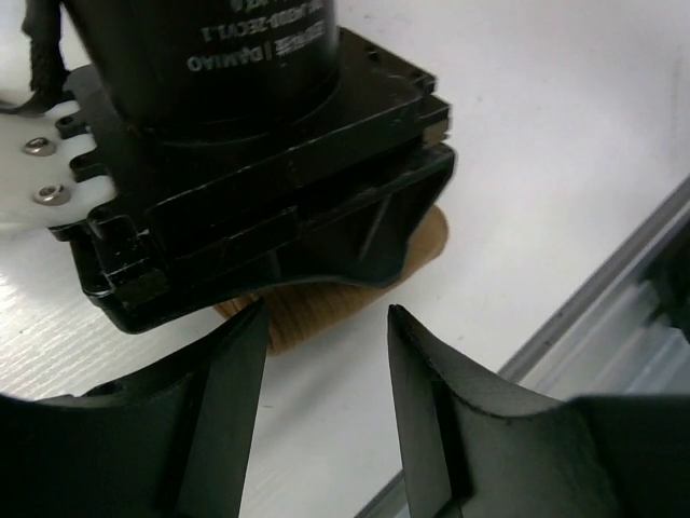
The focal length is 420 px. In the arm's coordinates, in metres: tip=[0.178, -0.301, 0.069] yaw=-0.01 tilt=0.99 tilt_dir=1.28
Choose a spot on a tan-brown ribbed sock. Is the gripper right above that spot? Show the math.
Tan-brown ribbed sock: pixel (303, 310)
Spot straight below the gripper: (307, 308)
Offset right in the image ≈ -0.002 m
Offset up in the image ≈ -0.001 m
Image right, in the arm's axes = (cos(yaw), sin(yaw)) = (cos(-0.01), sin(-0.01)) = (1.000, -0.010)
Image up, in the arm's axes = (-sin(yaw), cos(yaw)) = (0.010, 1.000)
Move = offset right · image right + offset up · image up = -0.002 · (1.000, -0.010) + (-0.001) · (0.010, 1.000) = (-0.002, -0.001) m
Target = tip + move = (0.178, -0.301) + (-0.002, -0.001) = (0.176, -0.302) m
Distance to move = √((-0.002)² + (-0.001)²) = 0.002 m
Lined up (within 0.02 m)? 0.002 < 0.02, so yes
